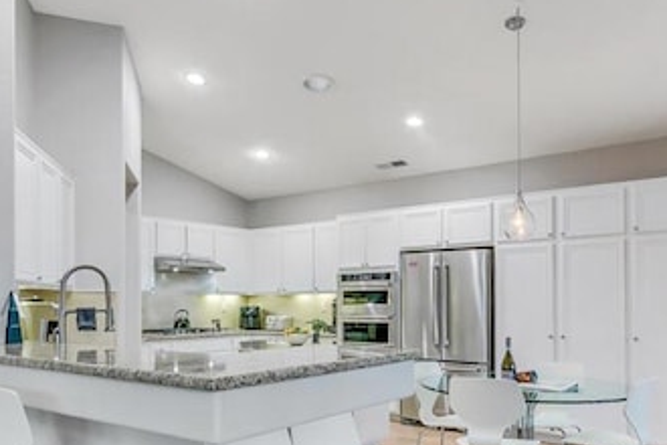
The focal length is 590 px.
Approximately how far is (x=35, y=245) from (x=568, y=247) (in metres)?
4.34

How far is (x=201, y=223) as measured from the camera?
7193mm

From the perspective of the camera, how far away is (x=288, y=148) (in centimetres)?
643

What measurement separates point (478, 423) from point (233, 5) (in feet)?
10.1

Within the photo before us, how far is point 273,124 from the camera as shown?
5885mm

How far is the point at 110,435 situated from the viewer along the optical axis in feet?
6.87

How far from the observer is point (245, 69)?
4955 mm

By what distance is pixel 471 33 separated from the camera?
4.21 metres

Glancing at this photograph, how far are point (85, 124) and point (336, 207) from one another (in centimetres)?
354

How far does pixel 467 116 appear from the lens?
538 centimetres

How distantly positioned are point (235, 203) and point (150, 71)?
2.97 meters

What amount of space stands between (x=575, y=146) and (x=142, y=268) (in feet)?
14.3

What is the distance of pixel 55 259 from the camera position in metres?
4.14

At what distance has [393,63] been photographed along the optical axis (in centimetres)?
470

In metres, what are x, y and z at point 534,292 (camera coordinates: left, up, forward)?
(-1.79, -0.66, 5.54)

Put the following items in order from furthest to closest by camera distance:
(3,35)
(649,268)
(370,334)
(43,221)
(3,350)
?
(370,334), (649,268), (43,221), (3,35), (3,350)

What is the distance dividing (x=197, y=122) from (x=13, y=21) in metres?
2.88

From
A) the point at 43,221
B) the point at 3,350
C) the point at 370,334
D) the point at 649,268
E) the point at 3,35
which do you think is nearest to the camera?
the point at 3,350

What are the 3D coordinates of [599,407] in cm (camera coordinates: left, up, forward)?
(-221, -158, 508)

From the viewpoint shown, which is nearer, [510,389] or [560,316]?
[510,389]

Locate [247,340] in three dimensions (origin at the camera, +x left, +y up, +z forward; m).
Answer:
(0.98, -1.33, 6.47)

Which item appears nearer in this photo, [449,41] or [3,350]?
[3,350]

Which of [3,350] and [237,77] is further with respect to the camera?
[237,77]
